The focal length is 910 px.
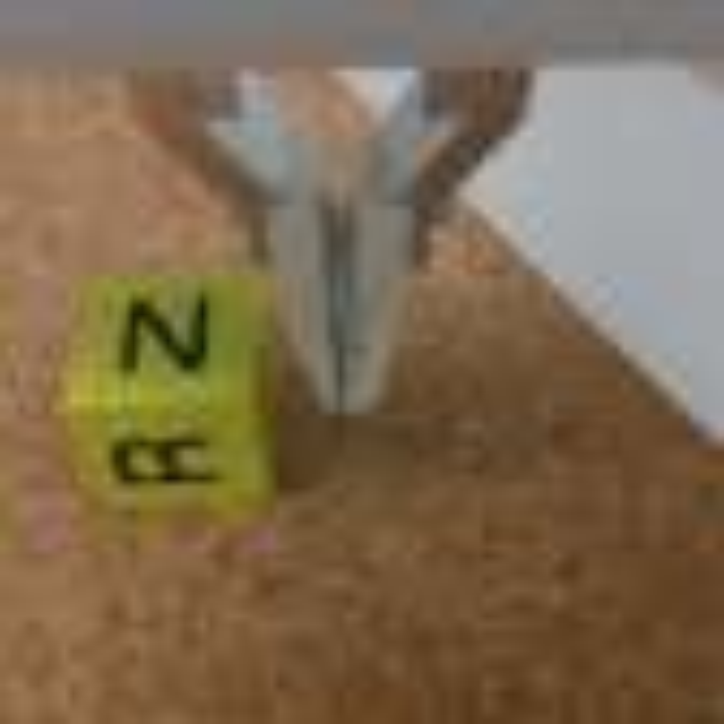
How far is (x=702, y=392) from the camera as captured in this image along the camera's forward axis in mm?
186

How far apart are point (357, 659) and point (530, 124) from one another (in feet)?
0.382

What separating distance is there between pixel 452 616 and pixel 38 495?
0.089 metres

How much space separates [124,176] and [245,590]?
142 mm

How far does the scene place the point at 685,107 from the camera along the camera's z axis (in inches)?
5.91

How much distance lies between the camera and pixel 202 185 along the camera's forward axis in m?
0.261

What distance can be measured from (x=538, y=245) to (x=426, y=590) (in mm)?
91

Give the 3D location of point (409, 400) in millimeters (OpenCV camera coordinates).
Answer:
(9, 8, 204)

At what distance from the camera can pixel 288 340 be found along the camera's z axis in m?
0.217

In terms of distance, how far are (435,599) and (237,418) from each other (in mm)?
50

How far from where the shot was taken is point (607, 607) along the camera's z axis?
169mm

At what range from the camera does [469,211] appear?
0.249 meters

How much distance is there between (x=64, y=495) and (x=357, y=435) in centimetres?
6.2

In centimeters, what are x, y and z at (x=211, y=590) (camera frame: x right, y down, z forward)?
(-3.0, 4.3, 17.3)

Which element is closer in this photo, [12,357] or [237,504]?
[237,504]

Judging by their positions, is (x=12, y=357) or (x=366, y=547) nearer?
(x=366, y=547)

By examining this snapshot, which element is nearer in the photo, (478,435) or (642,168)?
(642,168)

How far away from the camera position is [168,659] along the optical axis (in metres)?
0.164

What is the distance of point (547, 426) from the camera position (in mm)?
198

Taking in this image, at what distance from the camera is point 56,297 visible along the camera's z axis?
230 mm

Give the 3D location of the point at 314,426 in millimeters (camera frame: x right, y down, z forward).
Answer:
(-12, 14, 200)
